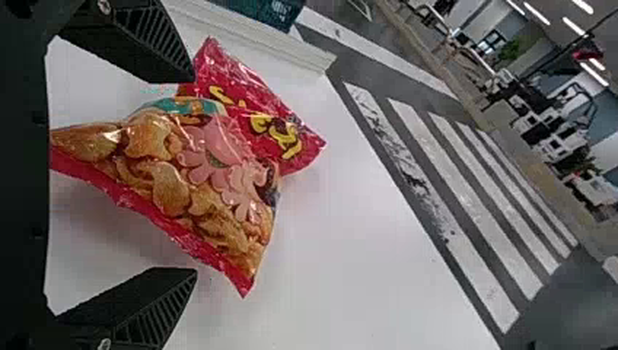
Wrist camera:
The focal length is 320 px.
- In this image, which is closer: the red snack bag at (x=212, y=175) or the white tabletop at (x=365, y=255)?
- The red snack bag is closer.
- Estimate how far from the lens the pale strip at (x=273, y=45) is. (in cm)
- Roughly 55.9 cm.
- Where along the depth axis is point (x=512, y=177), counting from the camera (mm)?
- 4816 mm or so.
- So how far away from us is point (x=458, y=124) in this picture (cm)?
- Close to 474.0 cm.
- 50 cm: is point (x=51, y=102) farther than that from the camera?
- no
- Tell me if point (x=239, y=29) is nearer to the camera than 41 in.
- yes
